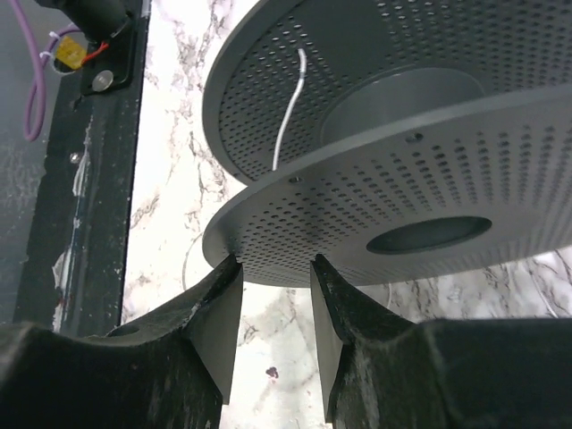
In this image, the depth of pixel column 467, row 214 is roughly 118 mm.
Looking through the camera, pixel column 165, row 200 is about 340 mm away.
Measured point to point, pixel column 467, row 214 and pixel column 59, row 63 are 550 mm apart.
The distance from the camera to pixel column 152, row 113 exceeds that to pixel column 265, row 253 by 248 mm.
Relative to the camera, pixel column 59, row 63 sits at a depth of 468 mm.
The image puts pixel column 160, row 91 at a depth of 393 mm.
